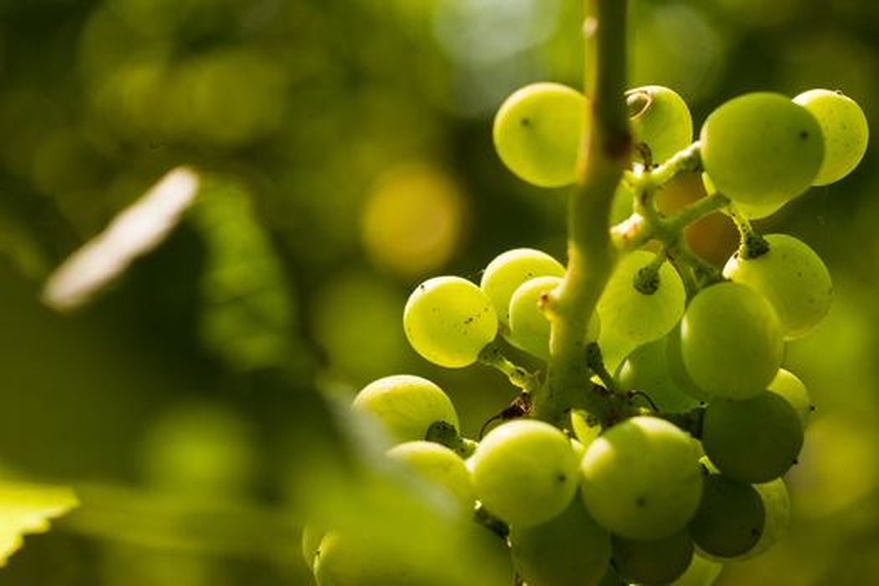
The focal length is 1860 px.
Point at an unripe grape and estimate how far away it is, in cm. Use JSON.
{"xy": [762, 149], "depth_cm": 21.5}
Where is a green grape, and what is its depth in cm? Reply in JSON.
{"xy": [642, 478], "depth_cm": 20.8}
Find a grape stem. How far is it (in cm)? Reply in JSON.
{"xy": [747, 235], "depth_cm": 23.6}
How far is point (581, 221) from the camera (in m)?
0.196
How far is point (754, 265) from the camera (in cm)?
23.8
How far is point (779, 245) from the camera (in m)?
0.238
